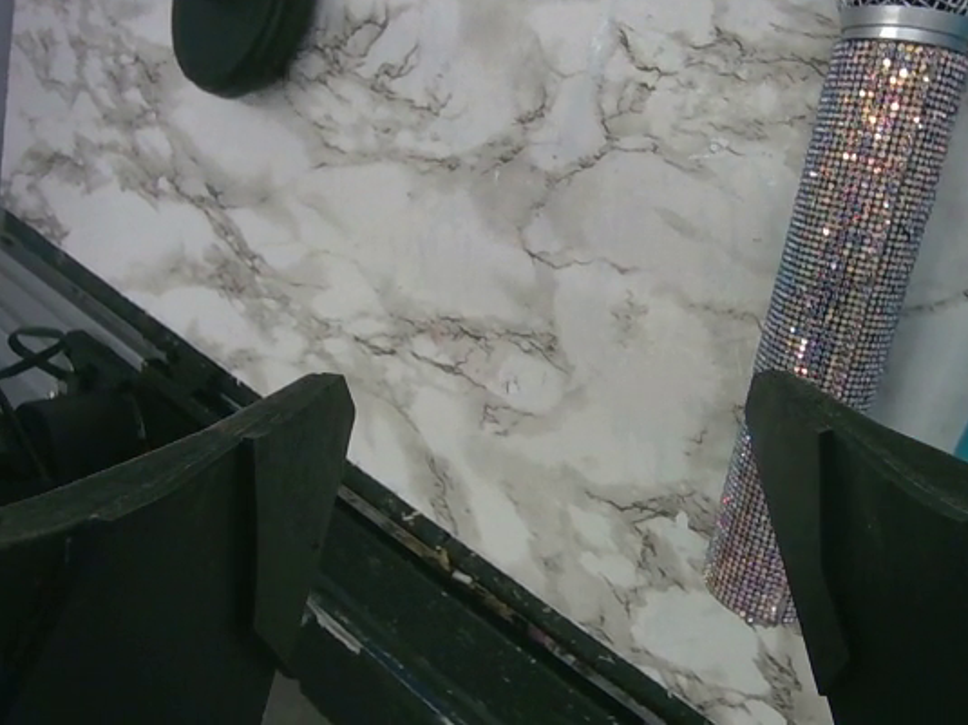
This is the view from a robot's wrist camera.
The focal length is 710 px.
<question>Sideways move to line up with the glitter microphone located at (862,275), please. Measure in centimeters. Leave out the unit. Count right as positive.</question>
<answer>8.8</answer>
<question>What is the projected distance from the fingertips to the glitter microphone located at (862,275) along the approach direction, in centimeters? Leave out the unit.</question>
<answer>5.3</answer>
